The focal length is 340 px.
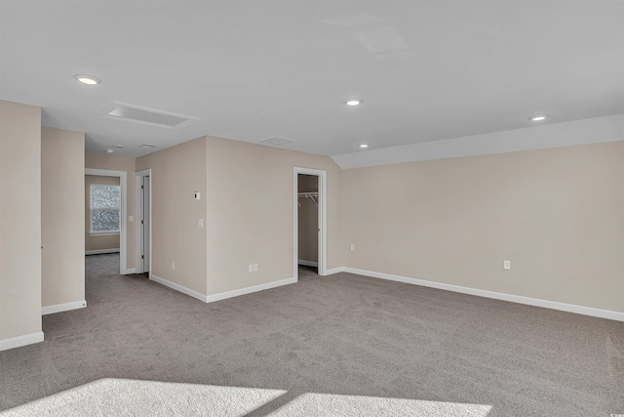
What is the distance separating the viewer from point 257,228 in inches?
214

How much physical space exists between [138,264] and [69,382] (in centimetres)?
449

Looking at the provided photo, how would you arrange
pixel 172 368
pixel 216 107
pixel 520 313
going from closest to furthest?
1. pixel 172 368
2. pixel 216 107
3. pixel 520 313

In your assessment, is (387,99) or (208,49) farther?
(387,99)

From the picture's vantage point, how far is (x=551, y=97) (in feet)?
10.3

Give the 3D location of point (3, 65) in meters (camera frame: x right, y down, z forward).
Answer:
(-2.20, -1.02, 2.40)

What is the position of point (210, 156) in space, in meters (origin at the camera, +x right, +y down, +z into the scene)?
(-1.46, -0.74, 4.82)

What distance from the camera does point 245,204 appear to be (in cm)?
526

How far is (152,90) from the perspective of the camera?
2.92 metres

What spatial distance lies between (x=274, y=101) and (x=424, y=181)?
11.4ft

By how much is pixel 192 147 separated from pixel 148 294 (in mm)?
2350

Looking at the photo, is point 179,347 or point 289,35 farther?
point 179,347

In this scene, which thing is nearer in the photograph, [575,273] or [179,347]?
[179,347]

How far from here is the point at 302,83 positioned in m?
2.78

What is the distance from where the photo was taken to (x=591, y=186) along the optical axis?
166 inches

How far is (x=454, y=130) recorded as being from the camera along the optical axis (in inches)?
176

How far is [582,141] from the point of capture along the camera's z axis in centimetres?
420

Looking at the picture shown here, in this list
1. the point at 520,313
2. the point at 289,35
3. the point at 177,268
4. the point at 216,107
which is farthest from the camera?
the point at 177,268

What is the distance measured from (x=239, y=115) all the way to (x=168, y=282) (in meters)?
3.41

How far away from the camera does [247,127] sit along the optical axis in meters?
4.30

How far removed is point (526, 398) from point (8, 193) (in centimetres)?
477

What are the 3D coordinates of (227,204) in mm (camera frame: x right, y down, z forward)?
(-1263, -58, 5035)

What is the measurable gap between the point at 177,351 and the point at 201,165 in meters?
2.62
